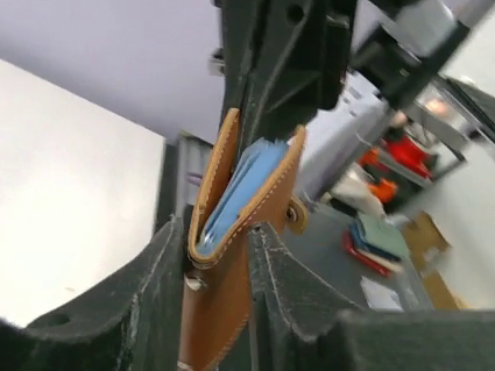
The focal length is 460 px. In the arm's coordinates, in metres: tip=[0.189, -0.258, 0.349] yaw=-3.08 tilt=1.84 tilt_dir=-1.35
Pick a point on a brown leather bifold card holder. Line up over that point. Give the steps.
Brown leather bifold card holder: at (216, 282)
Going straight down, the gripper lands at: (221, 231)
Gap right in the picture ≈ 0.004 m
Gap up in the picture ≈ -0.012 m
Picture right, in the arm's axes = (cos(yaw), sin(yaw)) = (cos(-3.08), sin(-3.08)) = (-0.998, -0.062)
Picture up, in the arm's axes = (-sin(yaw), cos(yaw)) = (0.062, -0.998)
Move = gap right × picture right + gap up × picture up = 0.004 × (-0.998, -0.062) + (-0.012) × (0.062, -0.998) = (-0.005, 0.012) m
Goal = tip + move = (0.189, -0.258) + (-0.005, 0.012) = (0.184, -0.246) m
Length of the move = √((-0.005)² + 0.012²) = 0.013 m
Lined up before the move (within 0.02 m)? 0.013 < 0.02, so yes
